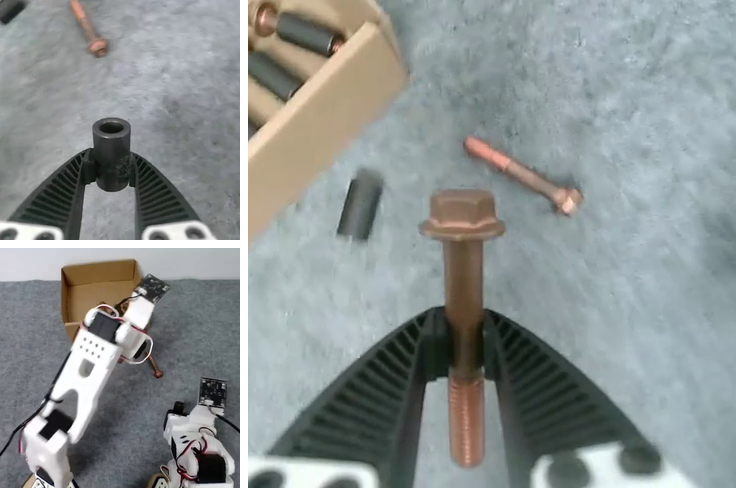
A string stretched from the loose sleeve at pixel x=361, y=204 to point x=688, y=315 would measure 196 millimetres.
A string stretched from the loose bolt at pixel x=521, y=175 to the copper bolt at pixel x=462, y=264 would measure 150 millimetres.
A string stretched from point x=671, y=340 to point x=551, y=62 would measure 176 millimetres.
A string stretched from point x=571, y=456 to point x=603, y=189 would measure 213 millimetres.
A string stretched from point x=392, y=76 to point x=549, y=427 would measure 218 millimetres.
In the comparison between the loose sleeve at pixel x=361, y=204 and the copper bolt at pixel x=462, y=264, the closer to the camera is the copper bolt.
